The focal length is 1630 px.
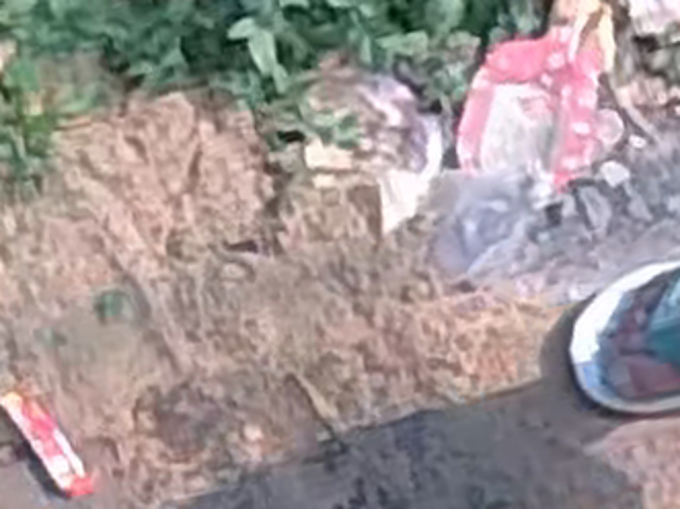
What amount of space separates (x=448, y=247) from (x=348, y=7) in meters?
0.215

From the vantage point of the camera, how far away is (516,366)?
1.201 metres

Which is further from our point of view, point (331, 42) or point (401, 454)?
point (331, 42)

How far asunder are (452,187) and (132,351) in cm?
28.5

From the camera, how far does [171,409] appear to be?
1206 mm

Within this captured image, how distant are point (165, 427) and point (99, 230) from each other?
185mm

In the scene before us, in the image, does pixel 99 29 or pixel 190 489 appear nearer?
pixel 190 489

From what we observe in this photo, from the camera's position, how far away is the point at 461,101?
4.395ft

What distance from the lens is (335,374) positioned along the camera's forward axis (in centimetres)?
121.0

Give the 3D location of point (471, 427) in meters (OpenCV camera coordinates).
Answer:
(0.094, 0.124, 1.177)

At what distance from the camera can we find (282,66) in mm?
1330

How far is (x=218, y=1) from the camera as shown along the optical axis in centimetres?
131.2

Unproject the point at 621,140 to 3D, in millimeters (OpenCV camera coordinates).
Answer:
(228, -92, 1327)

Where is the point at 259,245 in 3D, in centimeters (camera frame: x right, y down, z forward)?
(-6.3, -0.7, 128.9)

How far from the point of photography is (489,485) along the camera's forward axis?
1155 millimetres

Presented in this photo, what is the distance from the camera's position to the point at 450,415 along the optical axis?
118.1 centimetres

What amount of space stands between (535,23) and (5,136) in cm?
44.5

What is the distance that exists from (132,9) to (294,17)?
0.141 m

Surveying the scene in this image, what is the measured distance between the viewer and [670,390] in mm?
1171

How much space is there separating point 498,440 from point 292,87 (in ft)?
1.157
